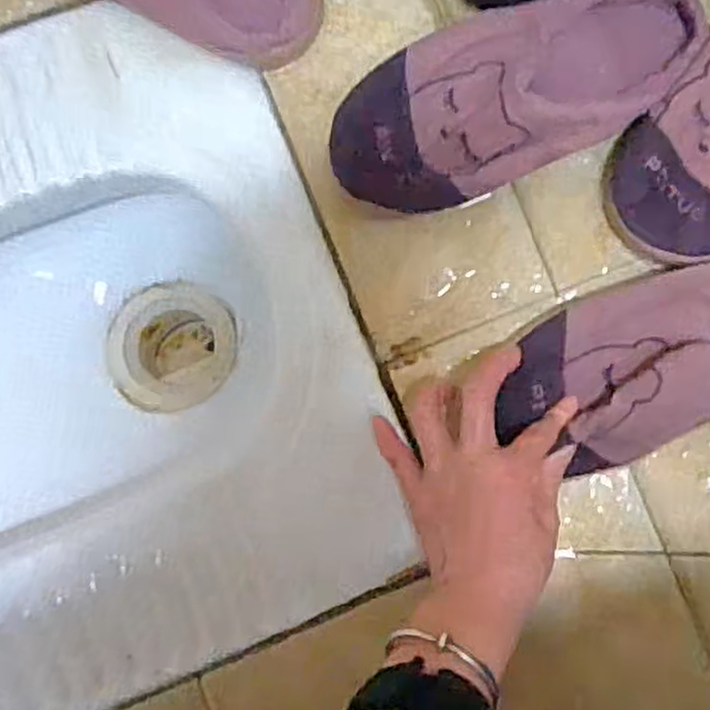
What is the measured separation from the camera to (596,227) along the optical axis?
492 millimetres

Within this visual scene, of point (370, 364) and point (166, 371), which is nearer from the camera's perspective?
point (370, 364)

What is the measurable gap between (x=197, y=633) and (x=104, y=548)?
8.4cm

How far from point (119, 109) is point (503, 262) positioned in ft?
0.878

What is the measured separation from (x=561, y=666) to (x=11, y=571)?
0.351 m

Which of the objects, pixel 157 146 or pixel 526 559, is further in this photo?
pixel 157 146

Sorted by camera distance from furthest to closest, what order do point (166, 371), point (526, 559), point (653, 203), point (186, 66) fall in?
point (166, 371), point (186, 66), point (653, 203), point (526, 559)

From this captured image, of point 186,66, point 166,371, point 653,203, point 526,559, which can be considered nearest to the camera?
point 526,559

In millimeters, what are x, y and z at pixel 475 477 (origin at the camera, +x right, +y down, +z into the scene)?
(67, 66, 430)

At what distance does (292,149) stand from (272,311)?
10.7 cm

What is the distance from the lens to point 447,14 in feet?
1.618

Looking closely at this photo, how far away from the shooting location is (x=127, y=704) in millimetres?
524

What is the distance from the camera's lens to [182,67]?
1.680 ft

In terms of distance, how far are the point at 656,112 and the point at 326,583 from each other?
0.361m

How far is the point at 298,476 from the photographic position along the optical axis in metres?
0.522

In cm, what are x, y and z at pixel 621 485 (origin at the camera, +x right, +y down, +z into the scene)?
(17.1, 8.3, 48.9)

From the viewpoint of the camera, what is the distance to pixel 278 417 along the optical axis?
20.77 inches

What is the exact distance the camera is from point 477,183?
468 mm

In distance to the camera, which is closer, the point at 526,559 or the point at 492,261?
the point at 526,559

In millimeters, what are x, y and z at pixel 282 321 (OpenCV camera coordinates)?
(-46, -23, 523)

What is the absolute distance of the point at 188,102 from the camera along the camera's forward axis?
51.5cm

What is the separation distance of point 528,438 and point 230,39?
316 mm

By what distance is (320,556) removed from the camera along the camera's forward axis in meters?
0.518
